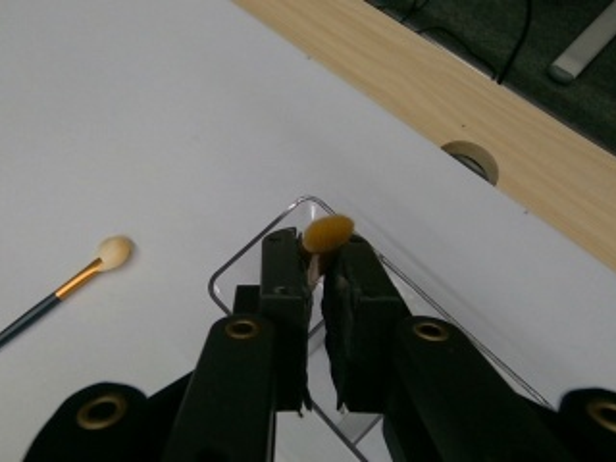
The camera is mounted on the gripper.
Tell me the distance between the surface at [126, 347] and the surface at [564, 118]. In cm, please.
Approx. 121.8 cm
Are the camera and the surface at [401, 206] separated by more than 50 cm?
No
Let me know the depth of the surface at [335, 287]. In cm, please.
Approx. 9.1 cm
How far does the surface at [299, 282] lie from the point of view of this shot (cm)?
Approx. 8.3 cm
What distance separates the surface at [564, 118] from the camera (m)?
Approx. 1.127 m
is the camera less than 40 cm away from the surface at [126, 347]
Yes
